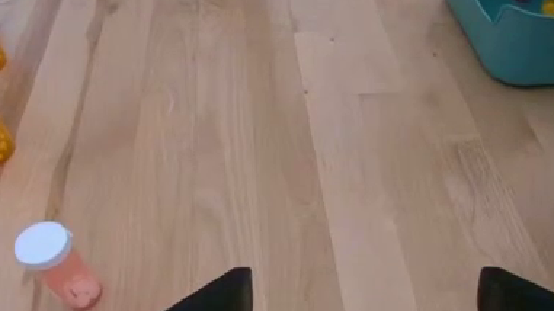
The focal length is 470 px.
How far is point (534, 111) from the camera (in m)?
0.413
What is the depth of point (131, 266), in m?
0.306
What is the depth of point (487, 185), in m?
0.360
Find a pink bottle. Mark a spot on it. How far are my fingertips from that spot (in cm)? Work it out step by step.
Where the fingertips would meet: at (365, 284), depth ≈ 10.9 cm
Pink bottle: at (44, 250), depth ≈ 24.1 cm
Ahead = object depth − fingertip depth = 24.1 − 10.9 = 13.2 cm
Right of the fingertips ≈ -15.2 cm
Down from the fingertips ≈ 0.6 cm
Straight-line distance = √(ahead² + right² + down²) = √(13.2² + (-15.2)² + 0.6²) = 20.1 cm
